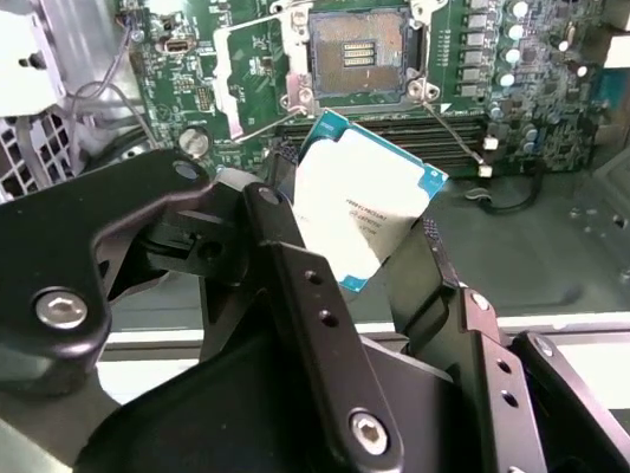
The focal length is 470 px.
Which is further into the scene, the cpu cover at (223, 72) or the spot at pixel (98, 241)? That's the cpu cover at (223, 72).
Depth estimate for the spot at pixel (559, 243), please. Report lengths in inches. A rough figure will do. About 11in.
Depth of the spot at pixel (591, 393) minus depth of the spot at pixel (43, 319) in inches? A rough figure will do. Around 2in deeper.
